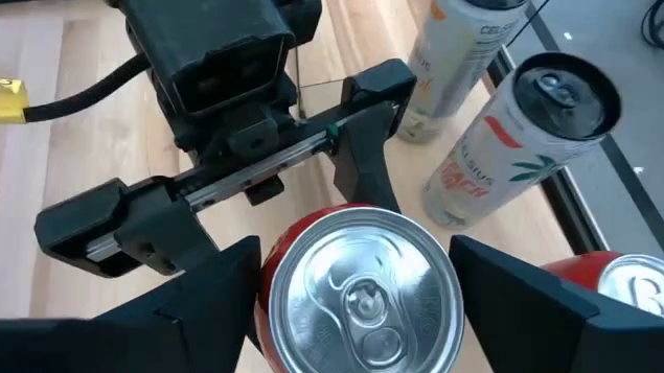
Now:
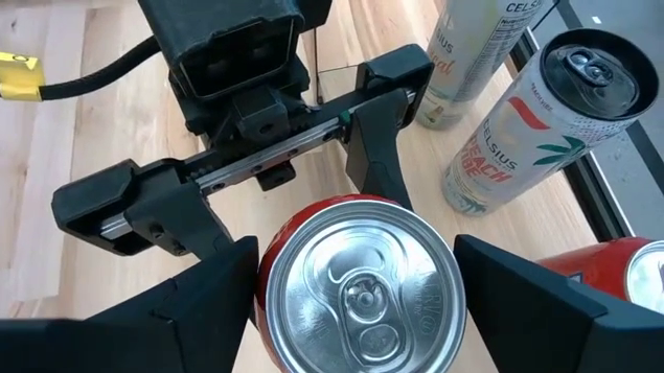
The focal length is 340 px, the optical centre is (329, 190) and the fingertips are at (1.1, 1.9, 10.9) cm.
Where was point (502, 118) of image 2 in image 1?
[478, 136]
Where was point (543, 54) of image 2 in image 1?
[515, 76]
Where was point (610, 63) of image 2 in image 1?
[577, 85]
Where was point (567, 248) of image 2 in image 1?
[545, 260]
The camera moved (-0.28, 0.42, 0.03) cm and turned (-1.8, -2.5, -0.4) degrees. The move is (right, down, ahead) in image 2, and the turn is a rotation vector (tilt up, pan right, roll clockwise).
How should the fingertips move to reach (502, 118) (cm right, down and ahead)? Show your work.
Same point in image 1: (478, 136)
Lens distortion: small
With the camera's turn undone = (478, 136) rotated by (1.8, 2.5, 0.4) degrees = (497, 125)
Shift in y = 125 - 118 = 7 px, too small to triangulate
Depth by eye ~ 20.1 cm
Right of the camera = (x - centre x) * depth / focal length = (502 - 329) * 20.1 / 340 = 10.2 cm
Down from the camera = (y - centre y) * depth / focal length = (118 - 190) * 20.1 / 340 = -4.3 cm
From the fingertips = (right, down, depth) - fingertips = (10.2, -4.3, 20.1) - (1.1, 1.9, 10.9) = (9.1, -6.2, 9.2) cm
Is that point where the fingertips would close? no
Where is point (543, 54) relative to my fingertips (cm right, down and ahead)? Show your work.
Same point in image 1: (515, 76)
Lens distortion: small
With the camera's turn undone = (515, 76) rotated by (1.8, 2.5, 0.4) degrees = (538, 62)
Shift in y = 62 - 54 = 8 px, too small to triangulate
Depth by eye ~ 17.0 cm
Right of the camera = (x - centre x) * depth / focal length = (543 - 329) * 17.0 / 340 = 10.7 cm
Down from the camera = (y - centre y) * depth / focal length = (54 - 190) * 17.0 / 340 = -6.8 cm
From the fingertips = (right, down, depth) - fingertips = (10.7, -6.8, 17.0) - (1.1, 1.9, 10.9) = (9.6, -8.7, 6.1) cm
Is that point where the fingertips would close? no
